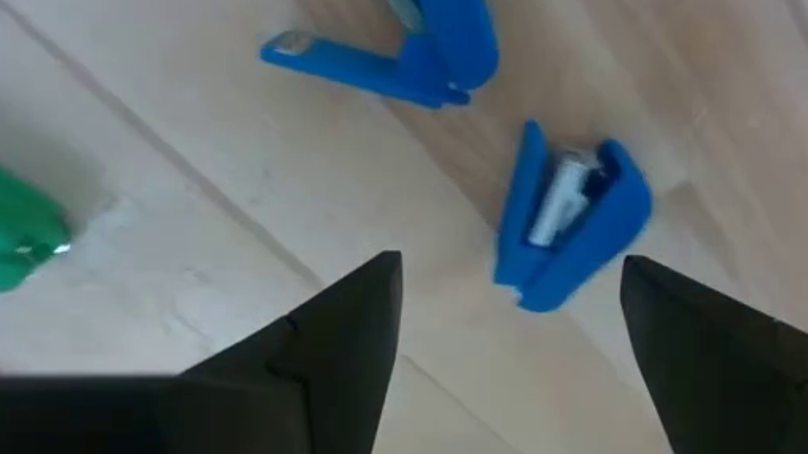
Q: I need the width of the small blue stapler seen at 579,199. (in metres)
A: 0.029 m wide.
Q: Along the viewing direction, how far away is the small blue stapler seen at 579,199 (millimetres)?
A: Roughly 113 mm from the viewpoint.
